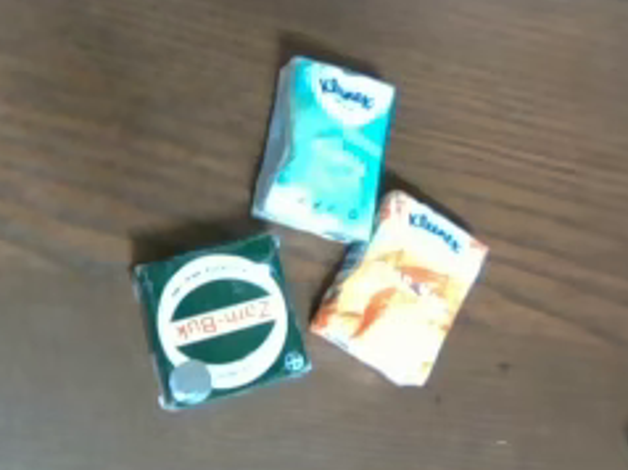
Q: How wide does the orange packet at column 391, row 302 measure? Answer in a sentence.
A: The orange packet at column 391, row 302 has a width of 2.1 inches.
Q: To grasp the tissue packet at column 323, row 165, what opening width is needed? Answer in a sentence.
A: In reality, the tissue packet at column 323, row 165 is 2.0 inches wide.
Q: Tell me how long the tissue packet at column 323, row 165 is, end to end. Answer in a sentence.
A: The longest measurement of the tissue packet at column 323, row 165 is around 3.0 inches.
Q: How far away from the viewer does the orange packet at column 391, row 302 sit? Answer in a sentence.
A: From the look of it, the orange packet at column 391, row 302 is 14.7 inches from the camera.
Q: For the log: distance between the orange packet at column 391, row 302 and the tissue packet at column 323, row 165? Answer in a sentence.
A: As the crow flies, the orange packet at column 391, row 302 to the tissue packet at column 323, row 165 is 2.6 inches.
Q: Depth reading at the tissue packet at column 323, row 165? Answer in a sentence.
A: The camera is separated from the tissue packet at column 323, row 165 by 14.8 inches.
